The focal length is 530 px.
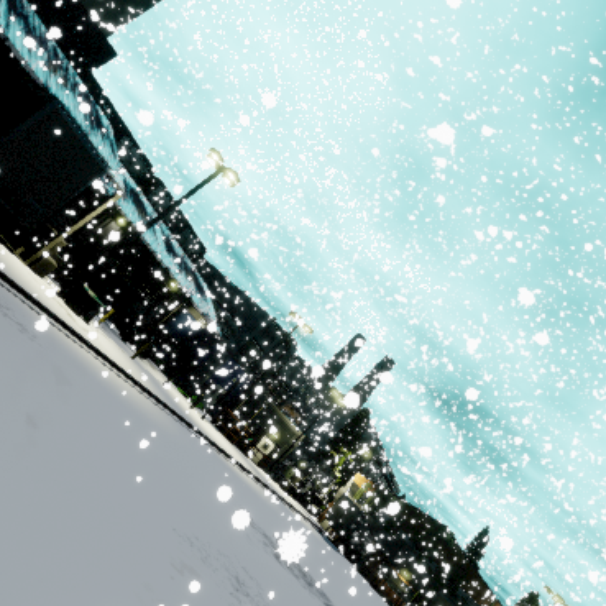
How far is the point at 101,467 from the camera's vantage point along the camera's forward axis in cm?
1126

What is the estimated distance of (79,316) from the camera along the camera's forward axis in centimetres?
2563

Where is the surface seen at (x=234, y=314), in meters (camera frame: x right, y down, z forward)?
(-6.38, 0.76, 52.84)

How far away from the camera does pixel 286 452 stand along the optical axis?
52423 millimetres

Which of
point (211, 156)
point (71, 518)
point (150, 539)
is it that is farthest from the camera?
point (211, 156)

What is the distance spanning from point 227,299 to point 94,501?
44.8 m

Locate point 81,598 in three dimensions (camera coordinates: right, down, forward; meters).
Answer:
(-2.43, 3.27, 6.67)

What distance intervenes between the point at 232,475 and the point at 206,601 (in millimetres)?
20310

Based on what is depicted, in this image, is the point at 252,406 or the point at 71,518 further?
the point at 252,406

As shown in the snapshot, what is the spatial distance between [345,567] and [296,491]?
1064 centimetres

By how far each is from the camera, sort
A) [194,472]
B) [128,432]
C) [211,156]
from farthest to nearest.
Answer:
[211,156] > [194,472] > [128,432]

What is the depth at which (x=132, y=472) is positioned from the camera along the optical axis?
1297cm

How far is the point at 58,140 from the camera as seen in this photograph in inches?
580

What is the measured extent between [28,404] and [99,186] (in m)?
5.16

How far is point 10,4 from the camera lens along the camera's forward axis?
74.5 ft

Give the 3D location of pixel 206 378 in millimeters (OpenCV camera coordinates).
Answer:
(-8494, 6538, 50549)

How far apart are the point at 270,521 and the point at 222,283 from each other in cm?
3091

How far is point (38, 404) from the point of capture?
1105 centimetres

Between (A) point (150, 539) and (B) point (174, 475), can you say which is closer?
(A) point (150, 539)

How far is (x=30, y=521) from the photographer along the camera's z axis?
7.10m

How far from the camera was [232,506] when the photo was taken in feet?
70.2

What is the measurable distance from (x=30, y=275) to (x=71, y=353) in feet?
21.1

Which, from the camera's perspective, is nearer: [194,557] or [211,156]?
[194,557]
